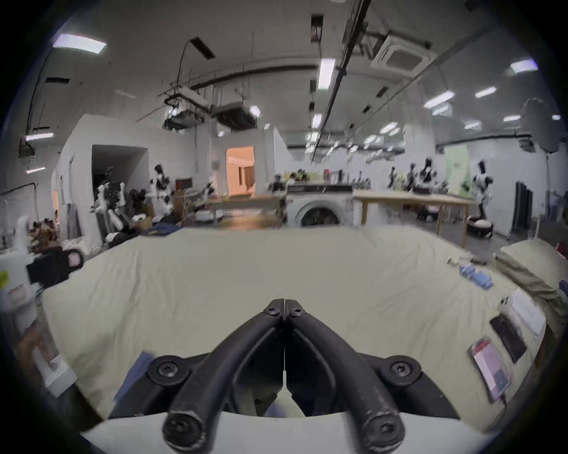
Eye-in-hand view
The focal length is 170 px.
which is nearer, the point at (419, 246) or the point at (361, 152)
The point at (419, 246)
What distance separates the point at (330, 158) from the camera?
777 centimeters
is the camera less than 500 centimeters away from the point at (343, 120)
No
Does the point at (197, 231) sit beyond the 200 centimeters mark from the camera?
No
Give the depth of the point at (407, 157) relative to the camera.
511 centimeters
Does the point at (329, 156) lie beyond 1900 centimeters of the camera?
No
